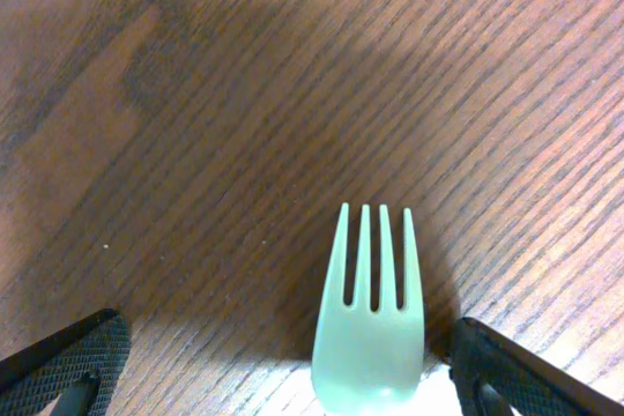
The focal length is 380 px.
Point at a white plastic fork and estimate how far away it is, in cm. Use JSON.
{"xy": [370, 341], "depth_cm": 8.7}
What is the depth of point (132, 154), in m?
0.09
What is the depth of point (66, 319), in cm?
9.6
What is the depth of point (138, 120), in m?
0.09
